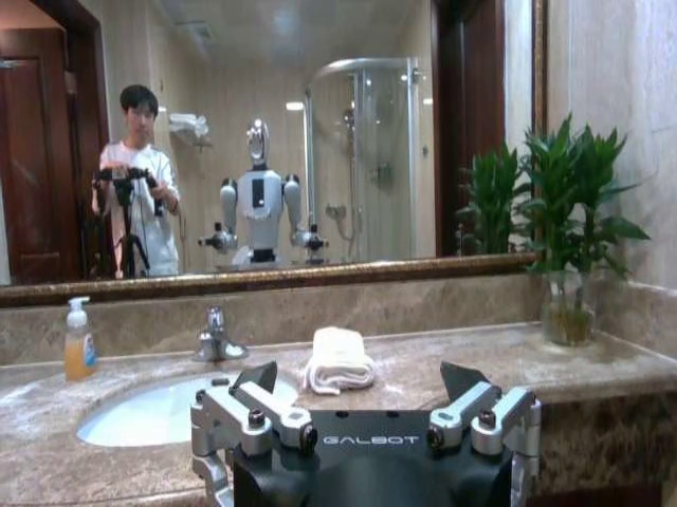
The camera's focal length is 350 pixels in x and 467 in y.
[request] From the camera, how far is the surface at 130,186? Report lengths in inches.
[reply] around 73.8 in
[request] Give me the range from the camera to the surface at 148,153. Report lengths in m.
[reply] around 2.001 m
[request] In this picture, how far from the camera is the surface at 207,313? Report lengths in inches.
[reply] around 34.1 in
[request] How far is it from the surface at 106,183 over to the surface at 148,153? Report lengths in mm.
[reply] around 266 mm
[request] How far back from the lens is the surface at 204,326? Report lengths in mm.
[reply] around 881 mm
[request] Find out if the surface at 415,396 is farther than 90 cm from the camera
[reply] no
